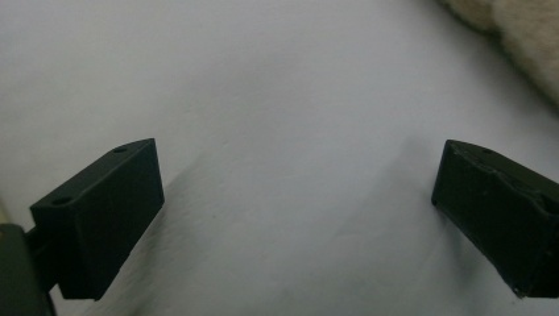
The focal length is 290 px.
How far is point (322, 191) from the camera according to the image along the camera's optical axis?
102 mm

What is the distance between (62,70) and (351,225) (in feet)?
0.461

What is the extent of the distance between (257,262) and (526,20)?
0.136 metres

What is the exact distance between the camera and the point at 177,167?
108mm

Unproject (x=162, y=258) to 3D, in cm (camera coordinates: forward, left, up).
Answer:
(9.5, 3.9, -3.3)

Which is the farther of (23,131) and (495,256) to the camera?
(23,131)

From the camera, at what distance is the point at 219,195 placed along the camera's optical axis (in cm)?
10.3

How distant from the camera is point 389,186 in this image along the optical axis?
102 millimetres

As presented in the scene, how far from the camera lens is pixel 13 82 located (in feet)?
0.412

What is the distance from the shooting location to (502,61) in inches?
4.83

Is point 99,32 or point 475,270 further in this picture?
point 99,32

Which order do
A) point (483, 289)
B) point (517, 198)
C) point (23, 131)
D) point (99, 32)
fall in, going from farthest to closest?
point (99, 32) > point (23, 131) > point (483, 289) > point (517, 198)

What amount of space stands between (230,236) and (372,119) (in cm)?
7.0

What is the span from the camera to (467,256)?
3.62 inches

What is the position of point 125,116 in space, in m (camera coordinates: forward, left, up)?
(0.117, 0.063, 0.017)

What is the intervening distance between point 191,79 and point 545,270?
0.413 feet

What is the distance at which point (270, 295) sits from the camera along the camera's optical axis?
0.089 m

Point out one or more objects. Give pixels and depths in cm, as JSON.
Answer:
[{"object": "glove", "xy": [520, 40], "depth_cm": 11.4}]
